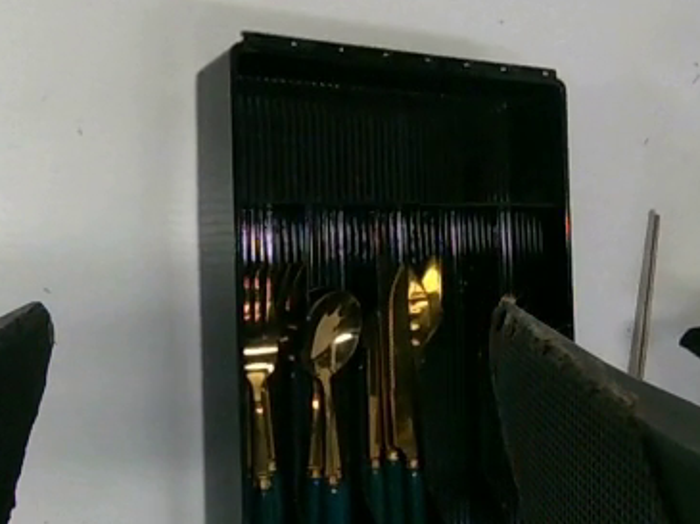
end effector to the black tray seen at x=350, y=158 axial (mm):
224
sideways alignment to the black tray seen at x=350, y=158 (mm):
right: 34
